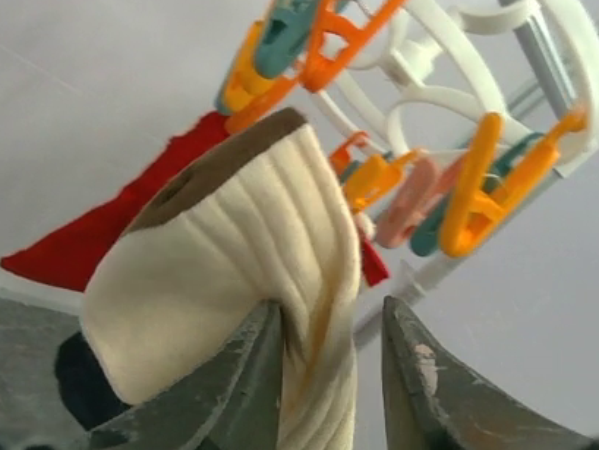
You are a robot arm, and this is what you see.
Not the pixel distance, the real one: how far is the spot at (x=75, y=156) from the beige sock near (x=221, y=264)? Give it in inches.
21.4 inches.
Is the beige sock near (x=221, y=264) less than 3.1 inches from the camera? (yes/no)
No.
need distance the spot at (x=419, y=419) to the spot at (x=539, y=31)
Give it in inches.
14.7 inches.
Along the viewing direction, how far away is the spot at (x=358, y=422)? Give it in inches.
35.4 inches.
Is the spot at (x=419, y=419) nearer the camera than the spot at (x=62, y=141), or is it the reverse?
The spot at (x=419, y=419).
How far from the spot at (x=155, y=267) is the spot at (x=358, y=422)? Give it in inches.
31.5 inches.
